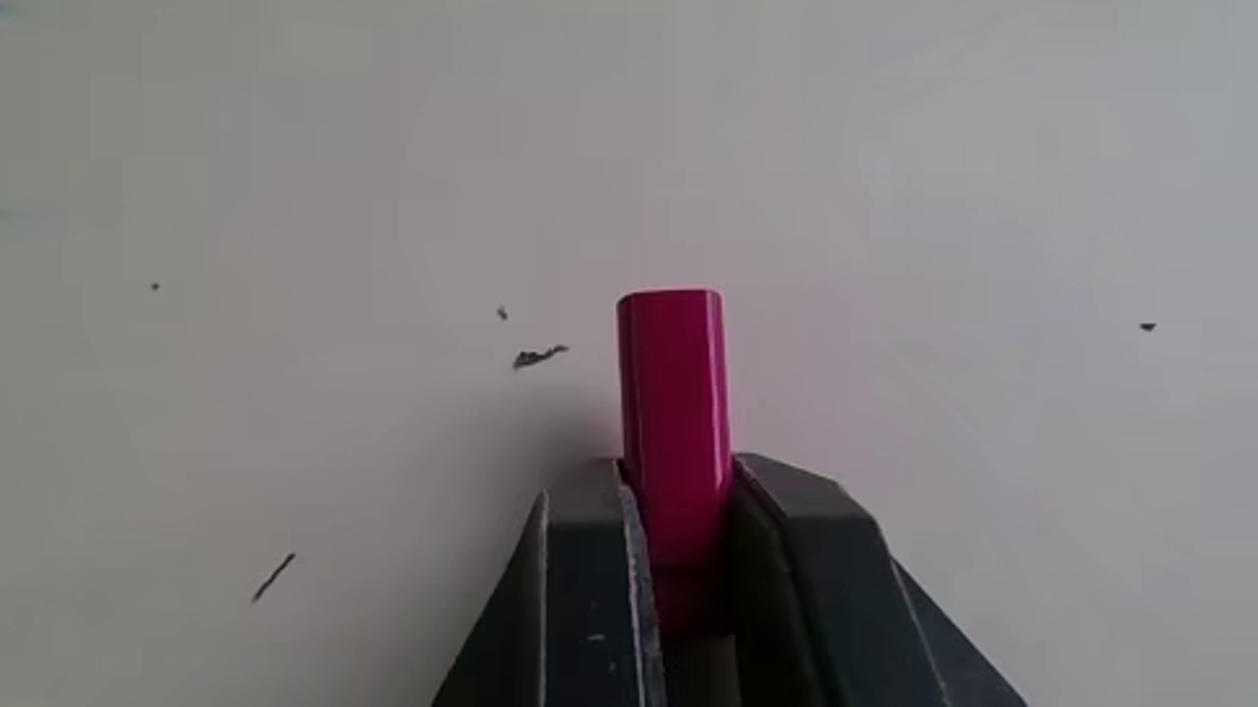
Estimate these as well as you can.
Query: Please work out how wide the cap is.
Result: 10 mm
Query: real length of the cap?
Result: 33 mm
